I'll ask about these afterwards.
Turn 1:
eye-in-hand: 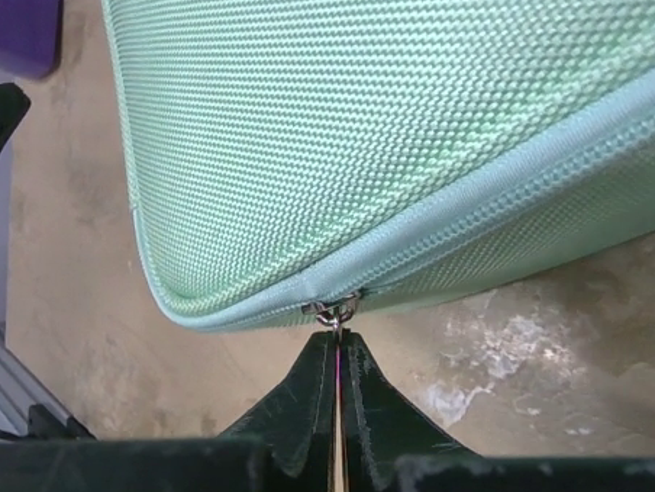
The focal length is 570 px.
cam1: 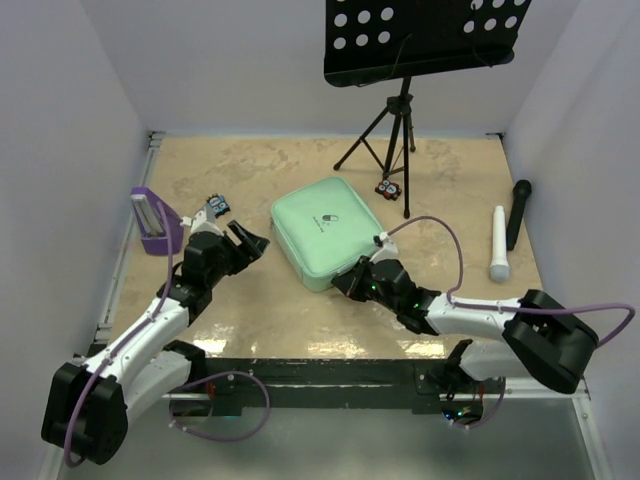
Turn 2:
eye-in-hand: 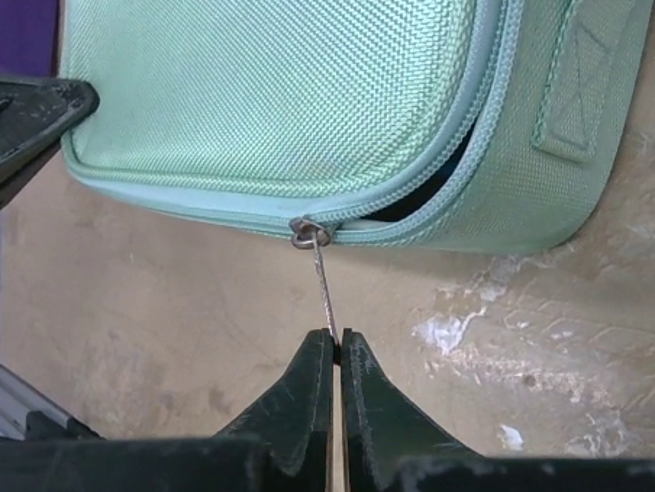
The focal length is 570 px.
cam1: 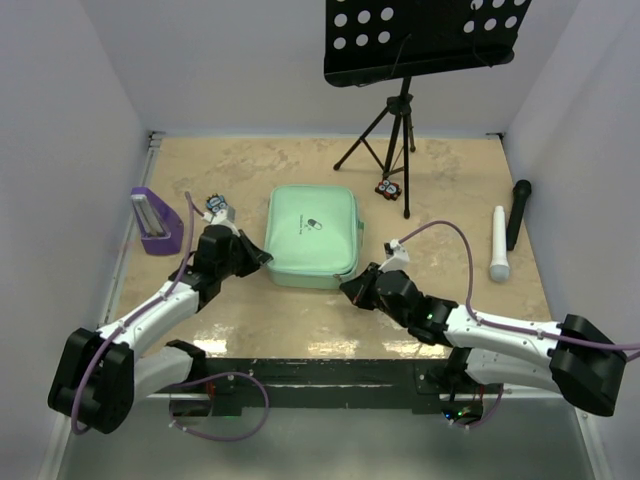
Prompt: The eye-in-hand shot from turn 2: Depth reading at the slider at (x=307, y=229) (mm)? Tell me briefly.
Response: Looks like 150 mm.

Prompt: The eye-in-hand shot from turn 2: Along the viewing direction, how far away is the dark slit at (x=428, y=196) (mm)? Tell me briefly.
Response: About 138 mm from the camera.

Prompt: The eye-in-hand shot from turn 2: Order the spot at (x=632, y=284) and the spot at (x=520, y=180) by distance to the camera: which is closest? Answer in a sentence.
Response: The spot at (x=520, y=180) is closer to the camera.

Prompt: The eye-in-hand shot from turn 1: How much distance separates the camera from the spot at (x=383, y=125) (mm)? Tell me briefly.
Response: 115 mm.

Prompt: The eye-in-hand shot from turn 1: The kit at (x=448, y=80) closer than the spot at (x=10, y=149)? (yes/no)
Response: Yes

